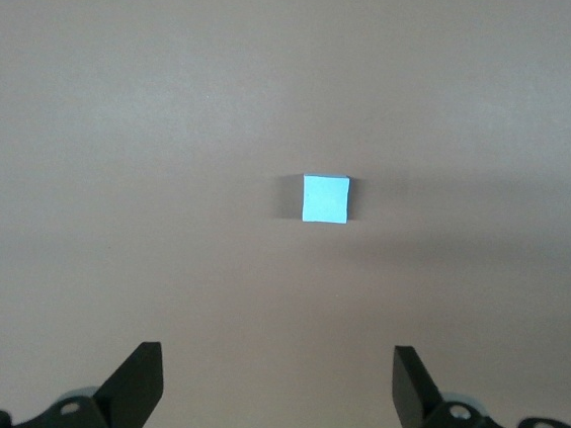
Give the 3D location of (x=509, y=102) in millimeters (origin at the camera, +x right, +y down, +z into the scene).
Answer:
(316, -157, 537)

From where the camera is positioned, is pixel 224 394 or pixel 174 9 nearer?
pixel 174 9

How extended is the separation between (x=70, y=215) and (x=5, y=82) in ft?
0.67

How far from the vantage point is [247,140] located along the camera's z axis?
1.859 feet

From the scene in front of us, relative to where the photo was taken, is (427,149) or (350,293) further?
(350,293)

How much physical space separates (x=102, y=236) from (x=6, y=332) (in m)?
0.23

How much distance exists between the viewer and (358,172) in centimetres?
56.6

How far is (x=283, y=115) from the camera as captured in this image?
558 mm

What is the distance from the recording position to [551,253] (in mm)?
568

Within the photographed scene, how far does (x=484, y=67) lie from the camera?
0.53 metres

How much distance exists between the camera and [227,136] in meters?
0.57

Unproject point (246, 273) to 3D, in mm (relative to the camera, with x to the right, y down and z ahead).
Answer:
(-59, 91, 600)

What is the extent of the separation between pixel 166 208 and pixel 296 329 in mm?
270

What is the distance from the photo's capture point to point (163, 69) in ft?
1.83

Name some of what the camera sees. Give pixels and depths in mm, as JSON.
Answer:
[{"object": "blue block", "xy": [327, 198], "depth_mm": 513}]

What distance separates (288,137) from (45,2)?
1.237 ft

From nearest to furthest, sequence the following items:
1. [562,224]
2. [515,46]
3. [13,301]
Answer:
1. [515,46]
2. [562,224]
3. [13,301]

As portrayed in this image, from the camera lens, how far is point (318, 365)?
24.35 inches
